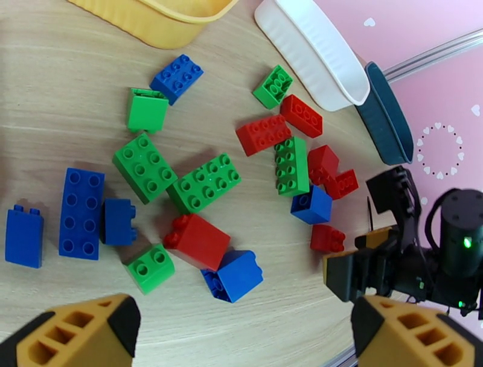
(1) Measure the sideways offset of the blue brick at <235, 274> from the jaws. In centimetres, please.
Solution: Left 0.9 cm.
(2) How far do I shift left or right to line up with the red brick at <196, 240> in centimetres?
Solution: Left 3.7 cm.
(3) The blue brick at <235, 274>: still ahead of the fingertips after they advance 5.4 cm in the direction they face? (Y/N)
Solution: Y.
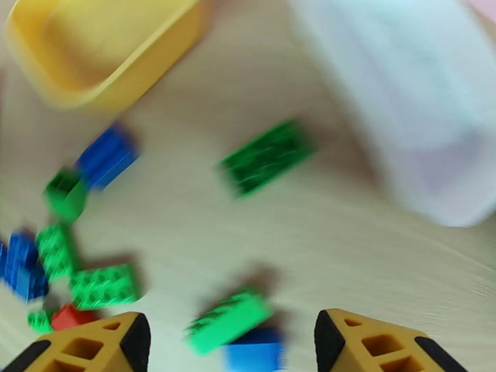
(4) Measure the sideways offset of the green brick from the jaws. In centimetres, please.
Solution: Left 0.1 cm.
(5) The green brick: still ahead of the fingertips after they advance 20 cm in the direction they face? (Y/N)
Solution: N.
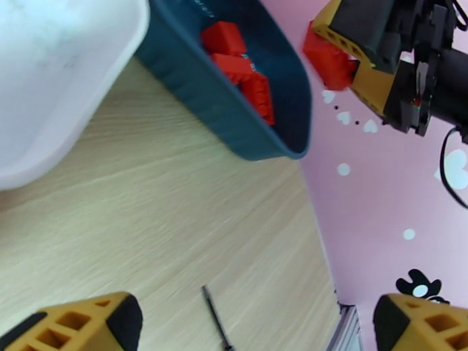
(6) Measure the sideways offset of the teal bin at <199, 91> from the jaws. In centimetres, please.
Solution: Left 4.7 cm.
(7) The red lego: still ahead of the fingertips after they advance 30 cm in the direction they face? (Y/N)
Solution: N.
